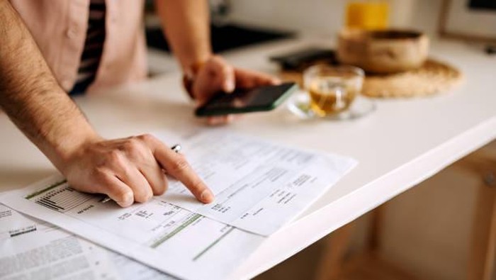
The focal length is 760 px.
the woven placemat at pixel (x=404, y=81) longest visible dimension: 0.3 meters
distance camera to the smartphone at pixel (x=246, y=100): 1.2 meters
